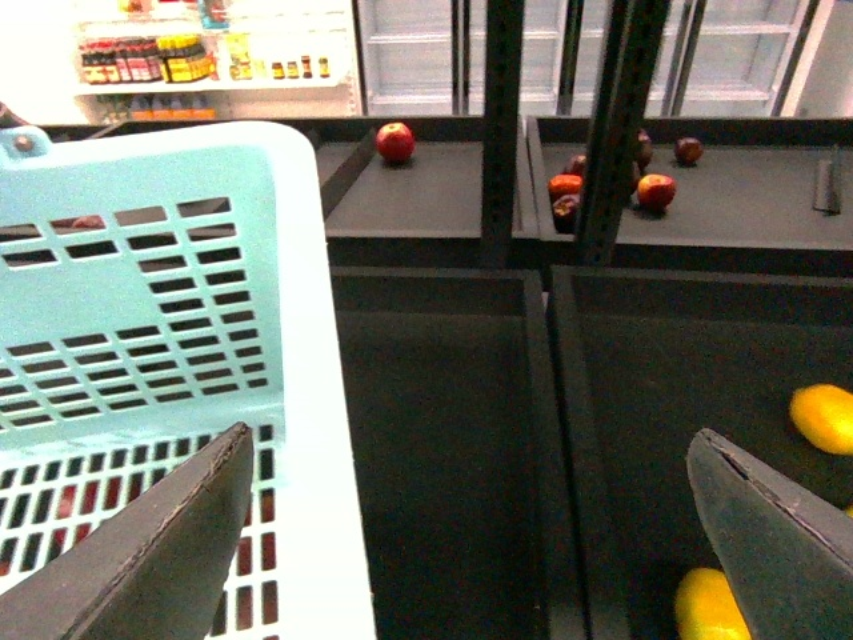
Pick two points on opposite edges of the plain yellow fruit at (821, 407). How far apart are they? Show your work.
Actual span ≈ 7.4 cm
Edge pixels: (821, 384), (821, 450)
Span in pixels = 450 − 384 = 66 px
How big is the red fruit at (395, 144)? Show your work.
Actual span ≈ 9.6 cm
Edge pixels: (395, 123), (395, 162)
Span in pixels = 162 − 123 = 39 px
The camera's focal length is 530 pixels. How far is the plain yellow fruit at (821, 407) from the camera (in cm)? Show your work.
Distance = focal length × actual span ÷ span in pixels = 530 × 7.4 ÷ 66 = 59.4 cm
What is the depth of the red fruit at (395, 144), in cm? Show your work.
Distance = focal length × actual span ÷ span in pixels = 530 × 9.6 ÷ 39 = 130.5 cm
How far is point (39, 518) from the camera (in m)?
0.327
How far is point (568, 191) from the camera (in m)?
1.081
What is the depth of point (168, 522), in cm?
7.2
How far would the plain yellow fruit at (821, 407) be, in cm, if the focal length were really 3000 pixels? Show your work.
Distance = focal length × actual span ÷ span in pixels = 3000 × 7.4 ÷ 66 = 336.4 cm
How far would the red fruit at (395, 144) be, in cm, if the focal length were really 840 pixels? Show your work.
Distance = focal length × actual span ÷ span in pixels = 840 × 9.6 ÷ 39 = 206.8 cm
